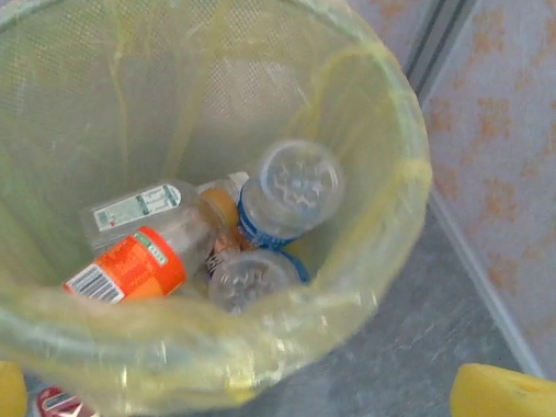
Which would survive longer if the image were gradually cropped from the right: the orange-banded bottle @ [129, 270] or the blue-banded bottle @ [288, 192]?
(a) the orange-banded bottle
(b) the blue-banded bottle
(a)
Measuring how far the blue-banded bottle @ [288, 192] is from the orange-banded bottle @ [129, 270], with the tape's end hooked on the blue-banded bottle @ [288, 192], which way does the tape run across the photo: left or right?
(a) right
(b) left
(b)
